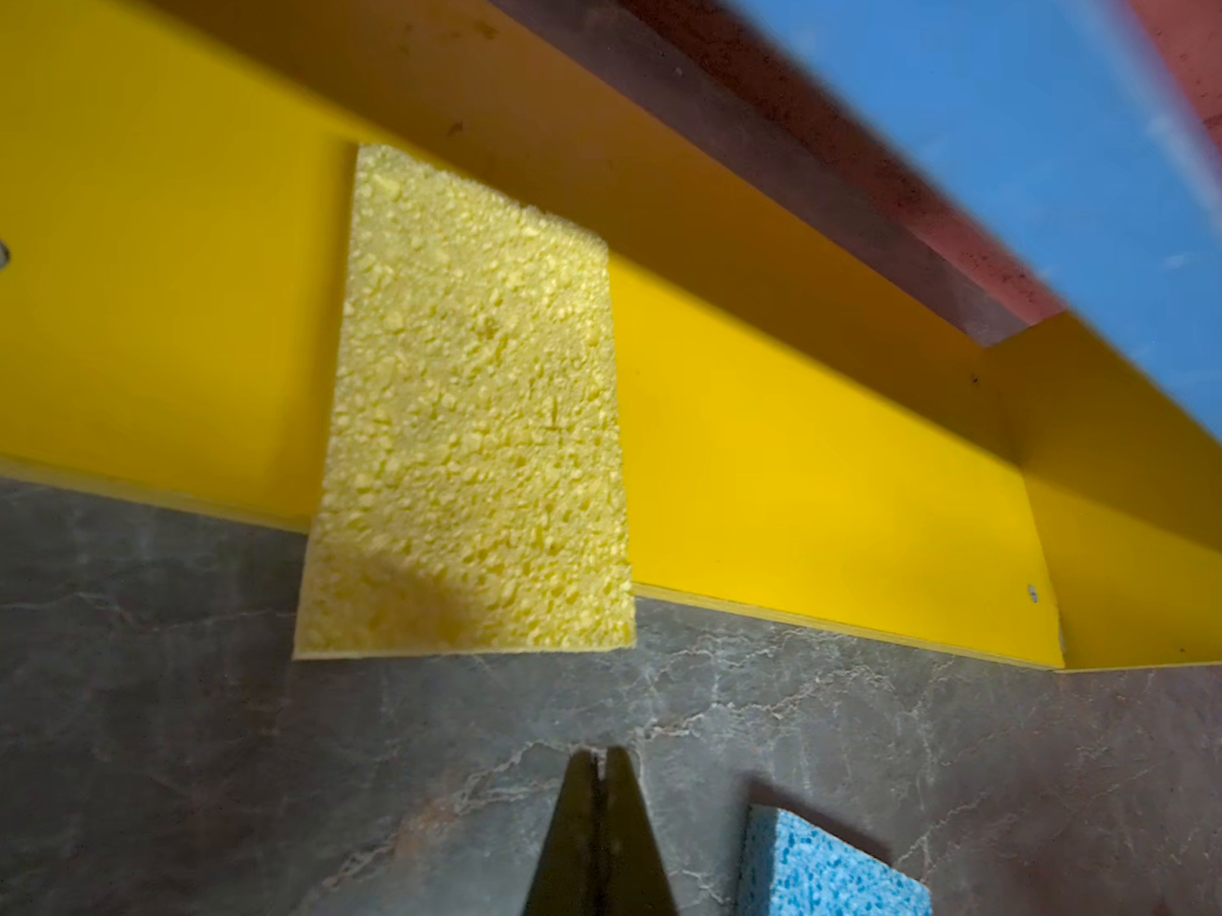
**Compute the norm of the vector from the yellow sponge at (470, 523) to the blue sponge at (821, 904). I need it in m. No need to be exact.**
That's roughly 0.15 m.

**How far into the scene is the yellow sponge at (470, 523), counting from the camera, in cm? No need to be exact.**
13 cm.

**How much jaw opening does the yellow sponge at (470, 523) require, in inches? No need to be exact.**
I'd estimate 3 in.

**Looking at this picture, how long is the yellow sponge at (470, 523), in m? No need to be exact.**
Best guess, 0.12 m.

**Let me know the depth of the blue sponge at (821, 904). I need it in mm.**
It's roughly 165 mm from the lens.

